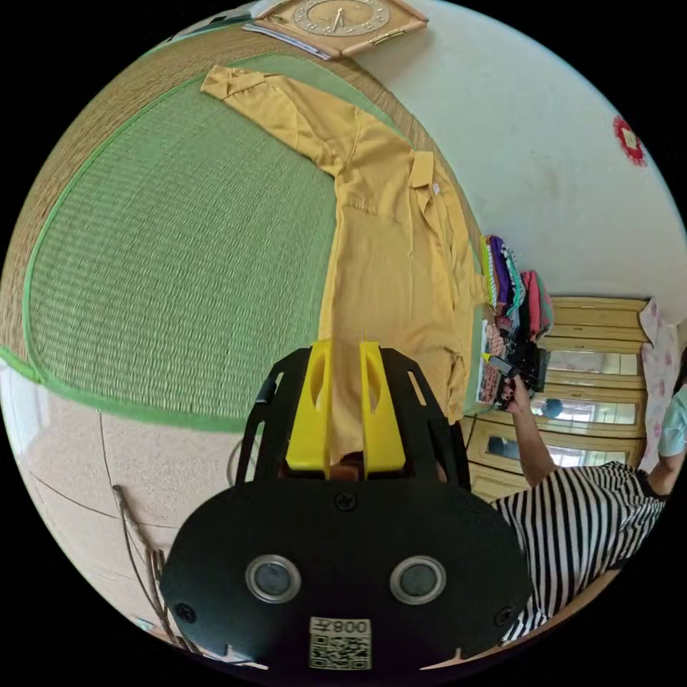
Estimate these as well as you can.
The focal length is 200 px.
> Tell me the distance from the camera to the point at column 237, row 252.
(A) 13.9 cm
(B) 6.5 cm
A
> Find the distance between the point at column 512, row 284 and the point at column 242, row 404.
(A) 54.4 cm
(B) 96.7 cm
B
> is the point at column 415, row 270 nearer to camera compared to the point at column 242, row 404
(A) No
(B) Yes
A
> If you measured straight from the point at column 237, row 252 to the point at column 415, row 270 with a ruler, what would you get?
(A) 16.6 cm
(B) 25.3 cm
B
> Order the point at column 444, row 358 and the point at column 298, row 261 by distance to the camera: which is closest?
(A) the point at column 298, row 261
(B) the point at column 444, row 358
A
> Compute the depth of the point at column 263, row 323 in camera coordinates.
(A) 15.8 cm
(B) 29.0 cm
A
